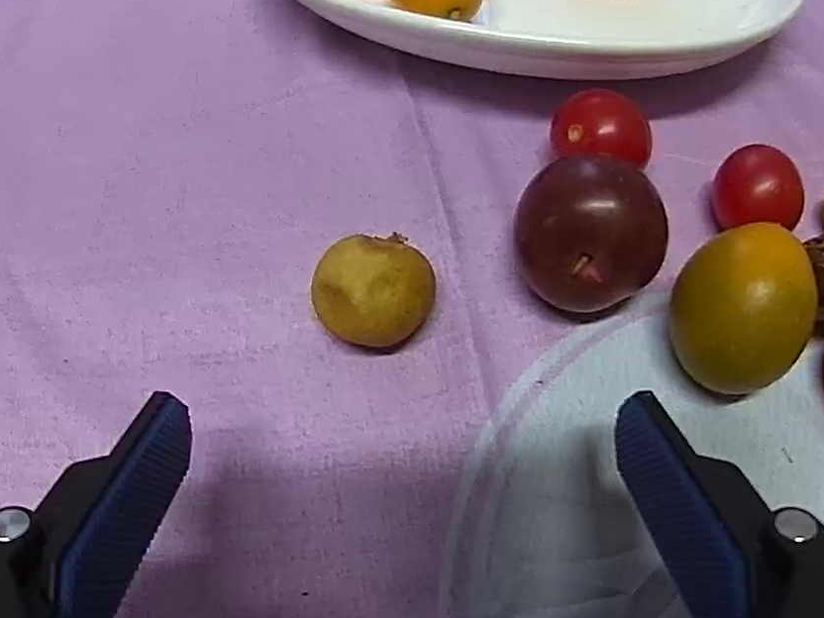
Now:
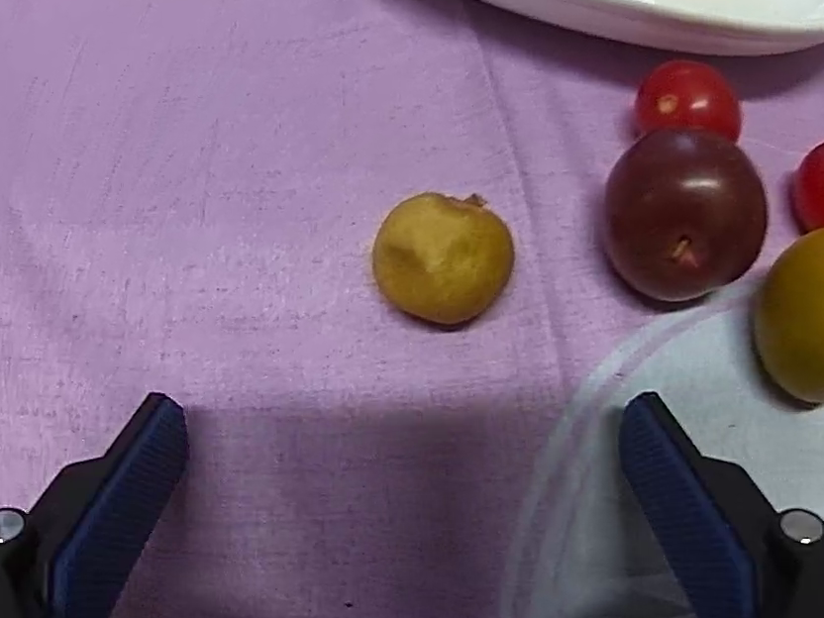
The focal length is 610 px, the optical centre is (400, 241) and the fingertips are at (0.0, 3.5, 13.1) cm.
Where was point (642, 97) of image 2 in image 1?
[555, 129]
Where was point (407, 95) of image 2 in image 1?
[347, 148]
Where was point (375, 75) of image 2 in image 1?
[319, 132]
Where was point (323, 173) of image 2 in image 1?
[274, 226]
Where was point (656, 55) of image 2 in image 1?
[575, 87]
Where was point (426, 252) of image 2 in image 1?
[351, 287]
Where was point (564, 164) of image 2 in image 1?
[488, 199]
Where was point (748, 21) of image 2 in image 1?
[664, 43]
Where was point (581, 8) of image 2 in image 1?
[498, 53]
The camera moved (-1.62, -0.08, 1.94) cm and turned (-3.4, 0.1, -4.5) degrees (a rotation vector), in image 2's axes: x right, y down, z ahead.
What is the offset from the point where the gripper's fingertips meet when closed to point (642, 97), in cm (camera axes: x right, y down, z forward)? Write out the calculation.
Match in image 1: (555, 129)
Lens distortion: too large to triangulate
Depth ≈ 14.7 cm
Right of the camera ≈ 6.3 cm
Down from the camera ≈ -3.8 cm
From the fingertips = (right, down, depth) − fingertips = (6.3, -3.8, 14.7) − (0.0, 3.5, 13.1) = (6.3, -7.3, 1.6) cm
Is that point where the fingertips would close? no
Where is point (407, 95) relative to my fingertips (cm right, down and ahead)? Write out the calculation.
Match in image 1: (347, 148)
Lens distortion: small
Corrected for the turn = (347, 148) rotated by (3.4, -0.1, 4.5) degrees = (354, 107)
Shift in x = 354 − 407 = -53 px
Pixels from centre = 354 − 400 = -46 px
Depth = (focal length × move right − pixels from centre × move ahead) / shift = (610 × (-1.62) − (-46) × 1.94) / (-53) = (-988.2 − (-89.24)) / (-53) = -898.96 / (-53) = 17.0 cm
Right of the camera = (x − centre x) × depth / focal length = (407 − 400) × 17.0 / 610 = 0.2 cm
Down from the camera = (y − centre y) × depth / focal length = (95 − 241) × 17.0 / 610 = -4.1 cm
From the fingertips = (right, down, depth) − fingertips = (0.2, -4.1, 17.0) − (0.0, 3.5, 13.1) = (0.2, -7.6, 3.9) cm
Is that point where the fingertips would close? no
